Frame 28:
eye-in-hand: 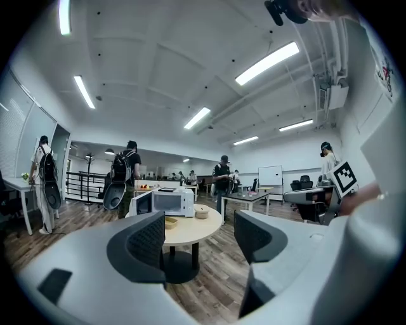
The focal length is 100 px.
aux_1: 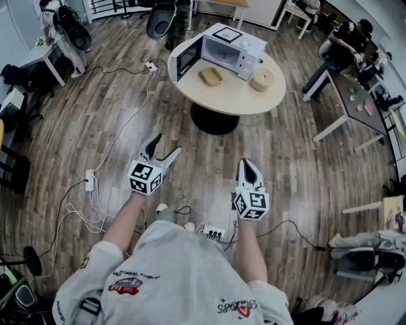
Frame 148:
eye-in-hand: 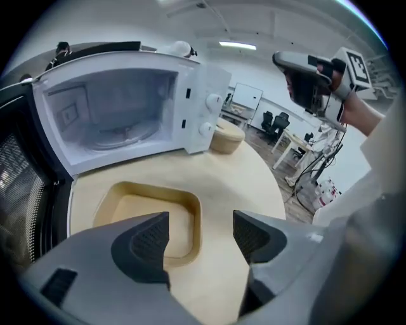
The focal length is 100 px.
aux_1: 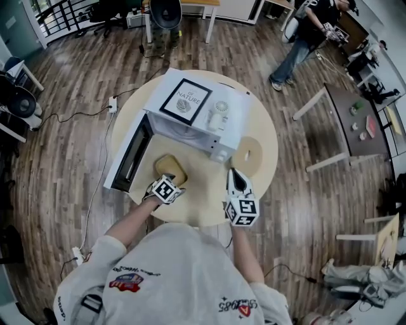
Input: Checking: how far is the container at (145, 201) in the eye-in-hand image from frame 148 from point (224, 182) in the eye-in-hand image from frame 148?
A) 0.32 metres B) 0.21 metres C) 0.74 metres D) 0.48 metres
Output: B) 0.21 metres
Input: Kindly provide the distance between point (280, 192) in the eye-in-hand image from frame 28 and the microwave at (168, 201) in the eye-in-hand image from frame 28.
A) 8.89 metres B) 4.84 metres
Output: B) 4.84 metres
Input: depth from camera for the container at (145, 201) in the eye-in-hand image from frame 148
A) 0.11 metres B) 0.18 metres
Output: B) 0.18 metres
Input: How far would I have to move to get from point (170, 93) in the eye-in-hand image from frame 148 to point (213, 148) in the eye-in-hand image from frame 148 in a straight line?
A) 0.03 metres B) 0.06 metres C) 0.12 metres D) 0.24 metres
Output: D) 0.24 metres
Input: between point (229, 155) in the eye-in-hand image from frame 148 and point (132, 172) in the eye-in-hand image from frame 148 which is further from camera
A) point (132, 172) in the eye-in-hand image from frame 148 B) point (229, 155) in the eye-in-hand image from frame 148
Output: B) point (229, 155) in the eye-in-hand image from frame 148
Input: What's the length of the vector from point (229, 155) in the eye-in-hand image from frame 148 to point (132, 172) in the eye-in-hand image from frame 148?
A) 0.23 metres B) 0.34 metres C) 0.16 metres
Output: B) 0.34 metres
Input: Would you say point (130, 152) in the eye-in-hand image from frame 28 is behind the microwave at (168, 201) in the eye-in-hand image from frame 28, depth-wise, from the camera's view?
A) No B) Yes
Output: B) Yes
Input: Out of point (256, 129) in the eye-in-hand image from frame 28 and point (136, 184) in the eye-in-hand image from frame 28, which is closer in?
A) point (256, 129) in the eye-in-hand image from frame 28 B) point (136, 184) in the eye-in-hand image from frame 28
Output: B) point (136, 184) in the eye-in-hand image from frame 28
